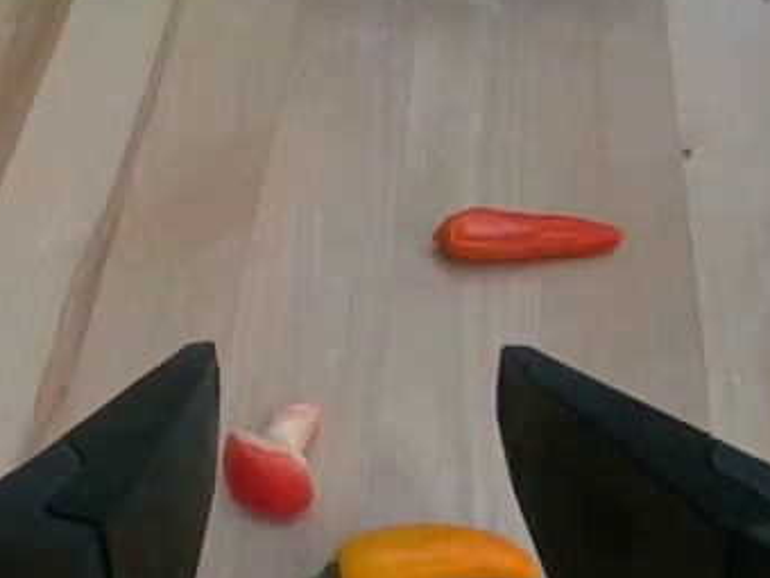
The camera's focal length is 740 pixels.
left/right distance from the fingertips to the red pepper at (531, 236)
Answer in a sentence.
Measured left/right from the fingertips, the red pepper at (531, 236) sits 6.3 centimeters to the right.

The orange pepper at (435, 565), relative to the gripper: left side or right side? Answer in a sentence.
To line up with the orange pepper at (435, 565), the gripper must shift right.

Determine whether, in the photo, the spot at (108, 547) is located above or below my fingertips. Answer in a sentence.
In the photo, the spot at (108, 547) is below the fingertips.

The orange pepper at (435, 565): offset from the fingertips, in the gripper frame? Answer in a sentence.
Measured from the fingertips in the gripper's frame, the orange pepper at (435, 565) lies 2.6 centimeters to the right, 8.0 centimeters down and 4.8 centimeters forward.

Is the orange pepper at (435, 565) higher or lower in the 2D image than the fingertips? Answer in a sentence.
The orange pepper at (435, 565) is lower in the 2D image.

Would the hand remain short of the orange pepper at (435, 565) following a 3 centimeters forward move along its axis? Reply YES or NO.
YES

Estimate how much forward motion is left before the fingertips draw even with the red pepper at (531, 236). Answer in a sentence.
Depth-wise, along the approach, the red pepper at (531, 236) lies in front of the fingers by 11.8 centimeters.

